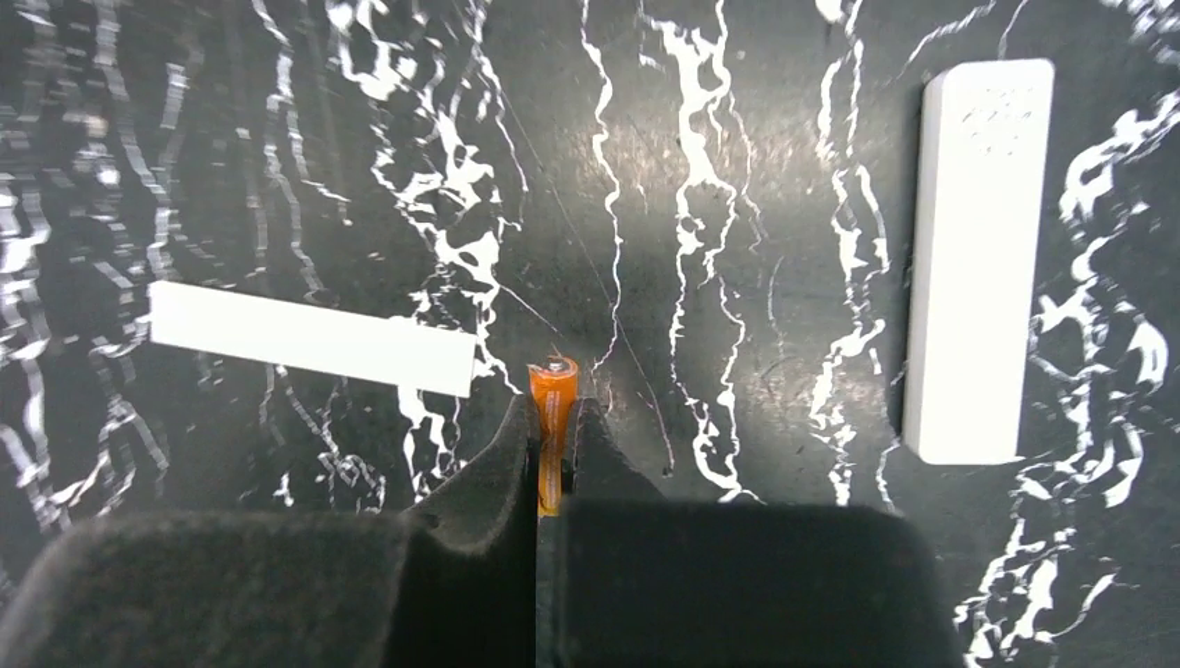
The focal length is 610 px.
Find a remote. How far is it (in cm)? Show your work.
Location: (990, 98)
Edges: (952, 463), (991, 62)
Span in pixels = sqrt((991 - 952)^2 + (463 - 62)^2) = 403 px
Physical span: about 14.9 cm
Depth = focal length * physical span / span in pixels = 610 * 14.9 / 403 = 22.6 cm
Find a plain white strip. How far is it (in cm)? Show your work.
Location: (404, 354)
Edges: (151, 308), (472, 365)
Span in pixels = sqrt((472 - 151)^2 + (365 - 308)^2) = 326 px
Physical span: about 15.4 cm
Depth = focal length * physical span / span in pixels = 610 * 15.4 / 326 = 28.8 cm
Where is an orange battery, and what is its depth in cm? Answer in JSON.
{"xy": [551, 402], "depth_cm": 13.7}
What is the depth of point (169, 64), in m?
0.258
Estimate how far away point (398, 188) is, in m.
0.258
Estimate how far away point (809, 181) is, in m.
0.242
